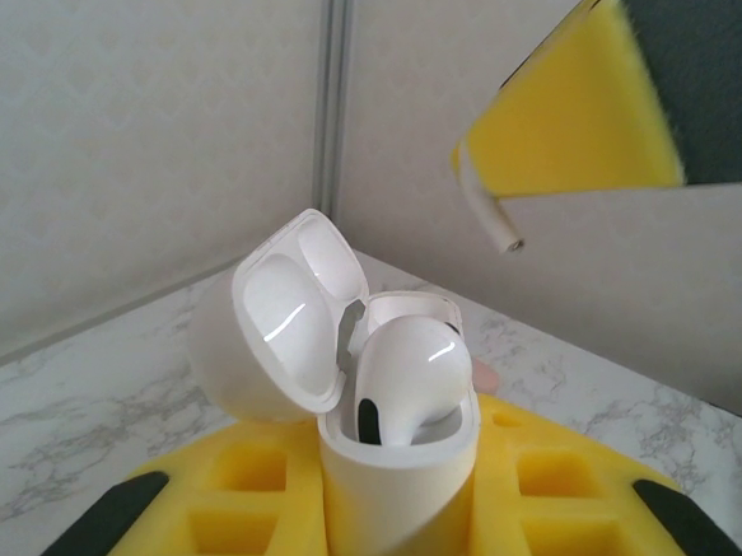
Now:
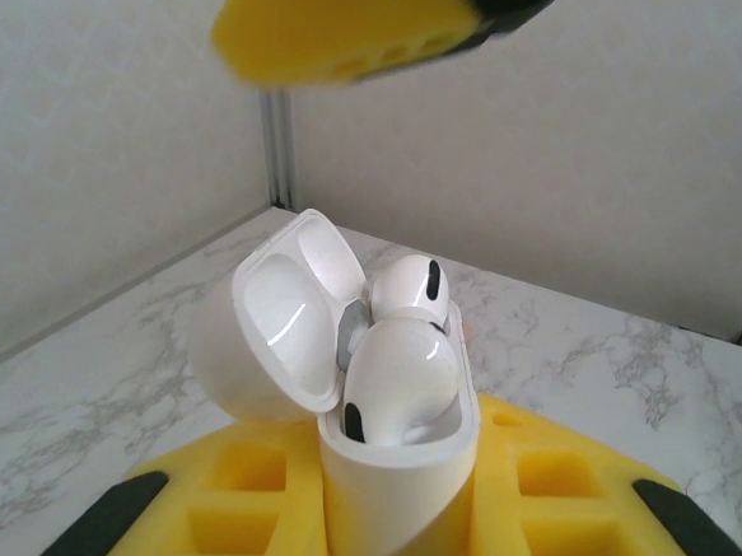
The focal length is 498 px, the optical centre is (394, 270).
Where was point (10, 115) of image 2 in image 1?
[90, 117]
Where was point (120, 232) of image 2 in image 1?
[167, 237]
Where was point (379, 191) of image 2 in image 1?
[418, 229]
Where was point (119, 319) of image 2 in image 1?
[154, 322]
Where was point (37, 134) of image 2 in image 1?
[110, 137]
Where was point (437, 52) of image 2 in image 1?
moved
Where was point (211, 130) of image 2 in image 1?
[266, 151]
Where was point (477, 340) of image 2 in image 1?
[503, 389]
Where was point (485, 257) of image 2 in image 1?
[516, 307]
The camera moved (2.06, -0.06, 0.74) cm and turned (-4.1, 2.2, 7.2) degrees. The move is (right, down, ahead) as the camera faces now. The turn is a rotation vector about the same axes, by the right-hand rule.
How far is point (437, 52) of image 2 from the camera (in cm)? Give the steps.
Same point in image 1: it moved, so can't triangulate
Depth by eye ≈ 13.7 cm
